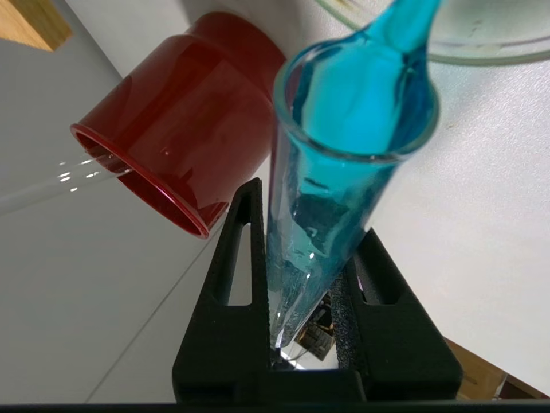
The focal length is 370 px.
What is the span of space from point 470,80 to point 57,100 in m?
0.32

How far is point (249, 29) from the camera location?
0.570ft

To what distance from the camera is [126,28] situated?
0.26 m

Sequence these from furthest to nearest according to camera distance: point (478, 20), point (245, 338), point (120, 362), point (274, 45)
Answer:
1. point (120, 362)
2. point (274, 45)
3. point (478, 20)
4. point (245, 338)

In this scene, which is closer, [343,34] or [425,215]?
[343,34]

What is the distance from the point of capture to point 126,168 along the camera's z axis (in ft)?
0.63

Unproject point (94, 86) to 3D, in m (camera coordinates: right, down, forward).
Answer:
(-0.169, -0.112, 0.337)

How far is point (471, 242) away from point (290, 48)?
0.15 meters

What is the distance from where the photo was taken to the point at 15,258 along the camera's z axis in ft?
1.13

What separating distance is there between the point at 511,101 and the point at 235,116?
10.6cm

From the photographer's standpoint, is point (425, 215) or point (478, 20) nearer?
point (478, 20)

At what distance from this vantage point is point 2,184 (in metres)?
0.31

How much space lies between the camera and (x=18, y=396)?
1.331 ft

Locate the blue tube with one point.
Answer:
(340, 172)

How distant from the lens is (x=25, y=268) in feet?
1.17

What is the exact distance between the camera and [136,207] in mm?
438

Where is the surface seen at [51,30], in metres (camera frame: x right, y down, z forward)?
(-0.056, -0.044, 0.090)

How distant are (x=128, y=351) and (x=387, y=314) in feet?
1.80
